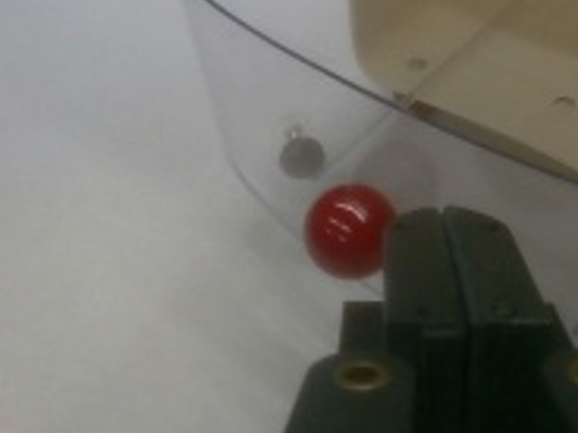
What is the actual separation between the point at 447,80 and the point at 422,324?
14.5 centimetres

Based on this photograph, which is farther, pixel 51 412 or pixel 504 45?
pixel 504 45

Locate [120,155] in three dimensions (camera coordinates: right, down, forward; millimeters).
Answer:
(-52, -20, 227)

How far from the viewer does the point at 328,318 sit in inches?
6.96

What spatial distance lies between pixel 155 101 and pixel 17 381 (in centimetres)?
10.5

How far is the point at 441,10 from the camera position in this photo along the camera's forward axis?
0.222 meters

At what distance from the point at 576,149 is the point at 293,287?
0.086 m

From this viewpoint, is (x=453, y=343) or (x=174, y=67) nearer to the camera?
(x=453, y=343)

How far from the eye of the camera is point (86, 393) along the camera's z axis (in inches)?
6.85

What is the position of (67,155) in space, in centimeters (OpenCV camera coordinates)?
(-7.0, -2.0, 23.0)

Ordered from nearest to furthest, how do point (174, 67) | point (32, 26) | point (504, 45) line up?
1. point (504, 45)
2. point (174, 67)
3. point (32, 26)

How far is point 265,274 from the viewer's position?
0.621ft

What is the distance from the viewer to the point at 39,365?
18.1cm

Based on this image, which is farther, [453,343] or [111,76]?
[111,76]

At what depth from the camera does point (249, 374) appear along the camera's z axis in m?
0.171

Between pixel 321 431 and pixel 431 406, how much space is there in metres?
0.017

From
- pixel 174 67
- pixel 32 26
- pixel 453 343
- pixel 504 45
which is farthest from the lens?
pixel 32 26

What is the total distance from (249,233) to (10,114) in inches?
4.08

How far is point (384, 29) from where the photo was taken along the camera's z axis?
20.9cm

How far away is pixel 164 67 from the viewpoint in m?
0.254

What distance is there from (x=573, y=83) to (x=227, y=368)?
12.9 centimetres

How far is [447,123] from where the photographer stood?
0.635ft

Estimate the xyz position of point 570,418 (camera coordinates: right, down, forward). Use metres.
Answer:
(0.025, 0.018, 0.058)
